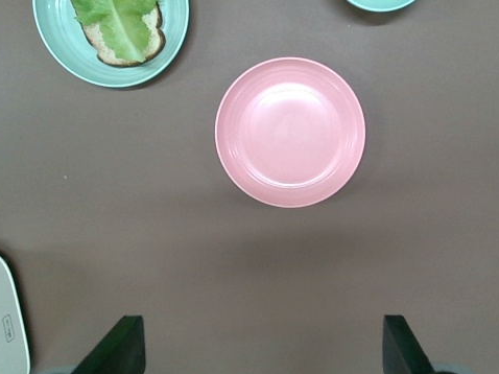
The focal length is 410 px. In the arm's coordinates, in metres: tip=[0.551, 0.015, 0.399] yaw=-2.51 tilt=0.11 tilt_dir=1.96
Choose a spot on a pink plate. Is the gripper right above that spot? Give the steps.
Pink plate: pixel (290, 130)
Where the gripper would land: (290, 160)
Error right in the picture ≈ 0.002 m
Error up in the picture ≈ 0.041 m
Picture right, in the arm's axes = (cos(yaw), sin(yaw)) = (cos(-2.51), sin(-2.51)) = (-0.807, -0.590)
Picture up, in the arm's axes = (-sin(yaw), cos(yaw)) = (0.590, -0.807)
Move = error right * picture right + error up * picture up = 0.002 * (-0.807, -0.590) + 0.041 * (0.590, -0.807) = (0.023, -0.034) m
Target = tip + move = (0.551, 0.015) + (0.023, -0.034) = (0.574, -0.019) m
Length of the move = sqrt(0.023^2 + (-0.034)^2) = 0.041 m
Lined up (within 0.02 m)? 0.041 >= 0.02, so no
